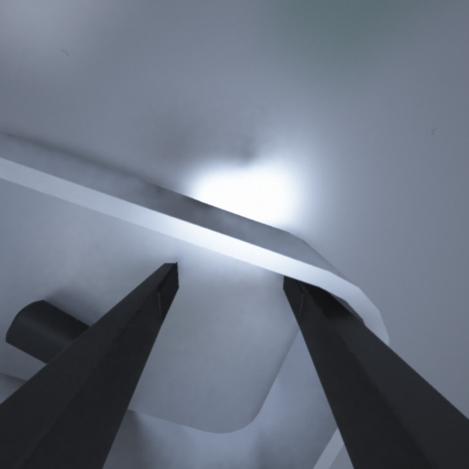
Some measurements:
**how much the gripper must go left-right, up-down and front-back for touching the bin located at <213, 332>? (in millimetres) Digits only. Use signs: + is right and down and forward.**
[-12, +46, +6]

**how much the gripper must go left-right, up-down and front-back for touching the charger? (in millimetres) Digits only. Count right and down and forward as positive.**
[-114, +31, -10]

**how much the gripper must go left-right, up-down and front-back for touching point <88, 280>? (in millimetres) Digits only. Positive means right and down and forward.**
[-95, +8, +10]

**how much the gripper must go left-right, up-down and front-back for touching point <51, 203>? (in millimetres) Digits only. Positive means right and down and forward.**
[-110, -43, +13]

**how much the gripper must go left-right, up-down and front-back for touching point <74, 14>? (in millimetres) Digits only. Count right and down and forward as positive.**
[-81, -141, +21]

